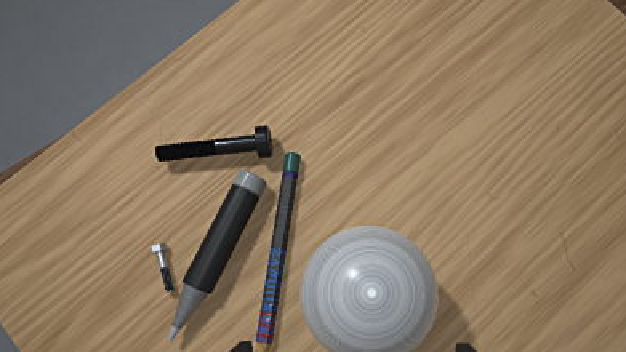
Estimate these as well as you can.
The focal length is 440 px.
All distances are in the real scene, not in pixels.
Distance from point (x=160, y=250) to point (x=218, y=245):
3.8cm
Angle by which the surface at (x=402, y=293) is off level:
24°
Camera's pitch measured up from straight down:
16°
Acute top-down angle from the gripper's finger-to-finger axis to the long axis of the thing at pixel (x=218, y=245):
66°
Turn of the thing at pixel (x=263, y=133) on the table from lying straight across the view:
5°
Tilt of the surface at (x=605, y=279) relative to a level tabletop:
0°
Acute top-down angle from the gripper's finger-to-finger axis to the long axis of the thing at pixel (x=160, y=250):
70°
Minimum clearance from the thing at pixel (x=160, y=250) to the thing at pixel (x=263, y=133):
4.7cm
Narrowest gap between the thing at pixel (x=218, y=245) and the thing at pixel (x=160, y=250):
0.6cm
